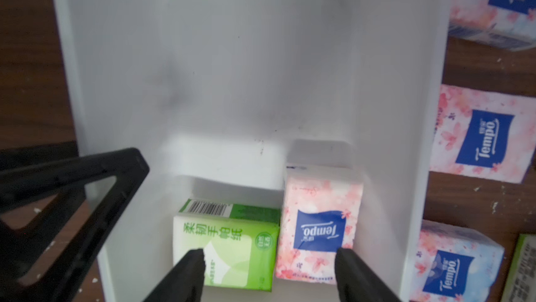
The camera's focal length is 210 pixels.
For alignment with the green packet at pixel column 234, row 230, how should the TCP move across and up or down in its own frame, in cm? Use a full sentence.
It's 2 cm left and 3 cm down in the gripper's frame.

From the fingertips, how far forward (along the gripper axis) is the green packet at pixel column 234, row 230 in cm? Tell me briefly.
About 4 cm.

